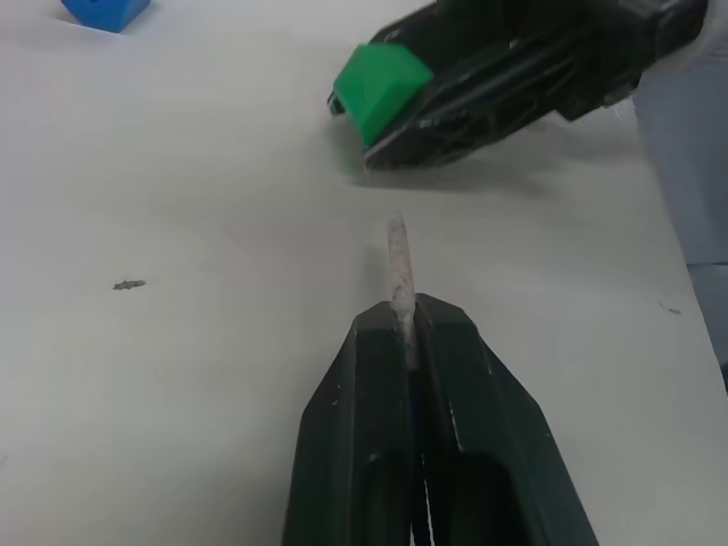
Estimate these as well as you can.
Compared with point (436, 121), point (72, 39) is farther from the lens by 7 cm.
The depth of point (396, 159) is 15 cm.
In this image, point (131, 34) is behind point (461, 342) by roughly 13 cm.
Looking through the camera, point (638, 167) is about 18 cm away.
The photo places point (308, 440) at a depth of 6 cm.
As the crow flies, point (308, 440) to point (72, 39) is 22 cm.
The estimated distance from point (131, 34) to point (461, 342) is 22 cm.
